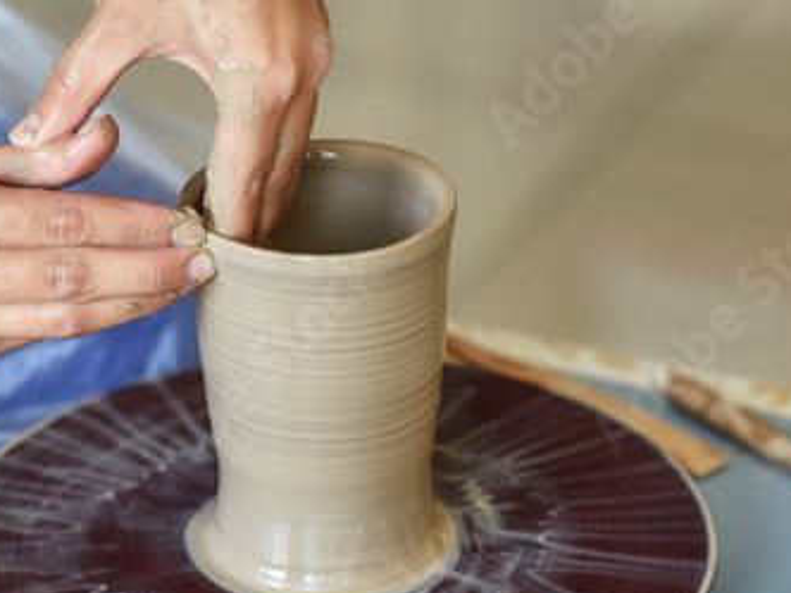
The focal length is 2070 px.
Input: Please report the distance between the lens and the clay cylinder.
Output: 0.754 m
Input: Give me the depth of the wooden tool at 601,401.
Output: 0.978 m
Input: distance camera the point at 744,532
Output: 0.883 m
Input: How far from the camera would you say the point at 561,546 is?
Output: 0.814 m
Input: how far away is the point at 582,441 from the camera in this shot
Output: 0.879 m
Input: Estimate the camera's range to the point at 108,508.
Output: 0.854 m
Input: Distance between the wooden tool at 601,401 and the clay cylinder at 329,389 please
Output: 0.261 m
